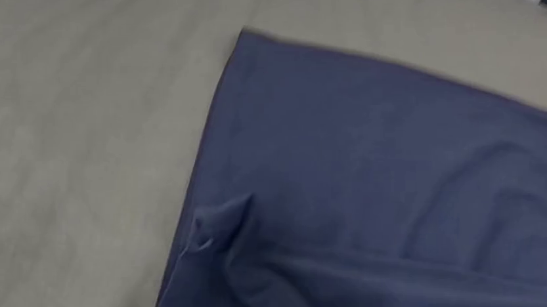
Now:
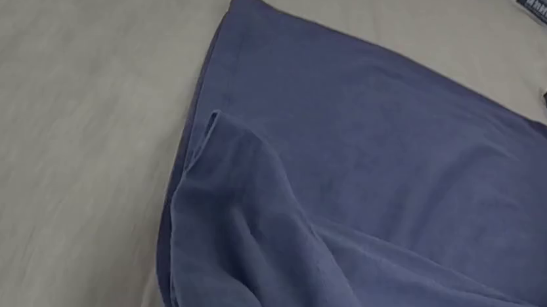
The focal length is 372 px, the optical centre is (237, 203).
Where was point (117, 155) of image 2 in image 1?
out of view
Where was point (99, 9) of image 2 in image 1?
[60, 131]
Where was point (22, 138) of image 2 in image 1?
out of view
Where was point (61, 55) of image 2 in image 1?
[19, 201]
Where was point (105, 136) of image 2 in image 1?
out of view
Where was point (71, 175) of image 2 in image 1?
out of view
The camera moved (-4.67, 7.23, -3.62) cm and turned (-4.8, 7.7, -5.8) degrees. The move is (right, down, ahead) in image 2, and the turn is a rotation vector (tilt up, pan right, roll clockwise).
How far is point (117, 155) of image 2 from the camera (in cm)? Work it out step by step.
Match in image 1: out of view, so can't triangulate
Estimated depth ≈ 20.8 cm
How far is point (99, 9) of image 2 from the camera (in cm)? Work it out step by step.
Match in image 1: (60, 131)
Lens distortion: too large to triangulate
Estimated depth ≈ 27.4 cm
